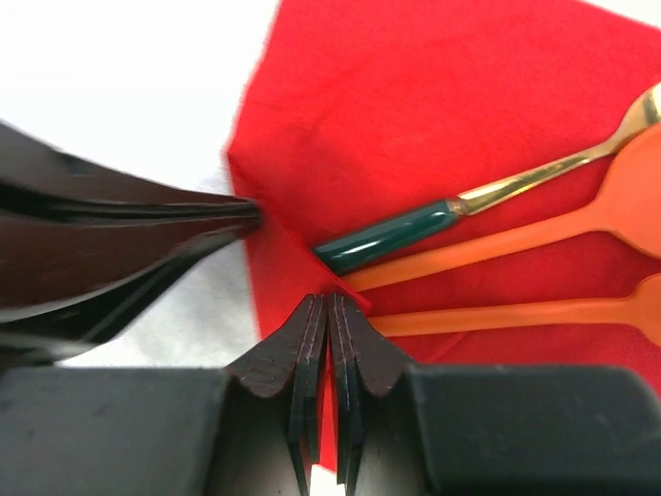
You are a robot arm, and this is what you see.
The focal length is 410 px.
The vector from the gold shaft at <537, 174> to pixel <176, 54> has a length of 16.0 cm.
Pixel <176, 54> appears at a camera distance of 18.4 cm.
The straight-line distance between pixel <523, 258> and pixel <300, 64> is 11.0 cm.
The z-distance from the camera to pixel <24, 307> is 7.3 cm.
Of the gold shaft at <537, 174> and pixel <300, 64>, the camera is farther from pixel <300, 64>.
